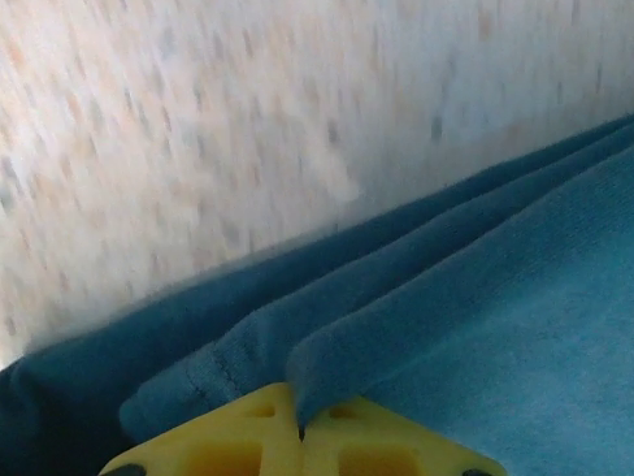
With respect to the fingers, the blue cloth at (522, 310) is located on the right.
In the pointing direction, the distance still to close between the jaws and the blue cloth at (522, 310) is 2.8 cm.
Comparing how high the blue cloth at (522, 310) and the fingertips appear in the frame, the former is higher.
